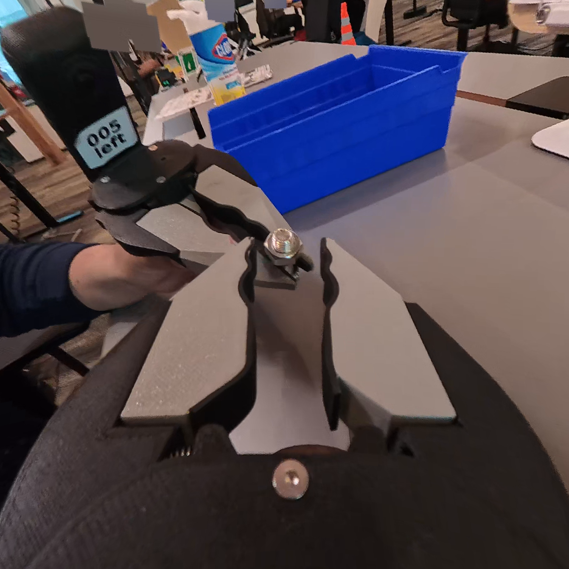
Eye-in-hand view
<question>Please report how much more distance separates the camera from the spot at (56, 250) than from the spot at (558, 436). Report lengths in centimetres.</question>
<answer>17.0 cm</answer>
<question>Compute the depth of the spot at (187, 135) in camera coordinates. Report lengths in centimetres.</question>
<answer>78.8 cm</answer>
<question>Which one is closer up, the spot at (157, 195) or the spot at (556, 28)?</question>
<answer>the spot at (157, 195)</answer>
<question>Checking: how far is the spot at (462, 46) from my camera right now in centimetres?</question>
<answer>257.6 cm</answer>
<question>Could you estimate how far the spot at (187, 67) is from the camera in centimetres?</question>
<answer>160.7 cm</answer>
